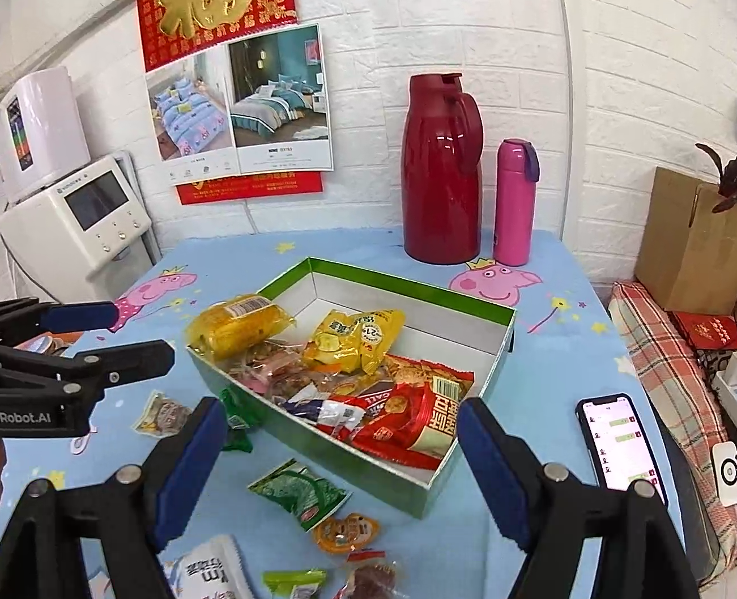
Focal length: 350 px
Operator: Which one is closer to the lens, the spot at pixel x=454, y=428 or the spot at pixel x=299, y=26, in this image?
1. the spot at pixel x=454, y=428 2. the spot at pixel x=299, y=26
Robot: 1
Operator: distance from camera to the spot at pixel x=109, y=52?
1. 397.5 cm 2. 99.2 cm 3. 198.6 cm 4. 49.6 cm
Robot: 4
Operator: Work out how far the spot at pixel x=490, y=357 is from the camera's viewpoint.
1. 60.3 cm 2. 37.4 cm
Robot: 2
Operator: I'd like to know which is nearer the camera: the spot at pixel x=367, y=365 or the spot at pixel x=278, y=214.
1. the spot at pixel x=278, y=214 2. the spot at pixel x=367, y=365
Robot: 2
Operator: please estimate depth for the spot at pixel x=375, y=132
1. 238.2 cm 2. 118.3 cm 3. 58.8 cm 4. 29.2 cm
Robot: 3
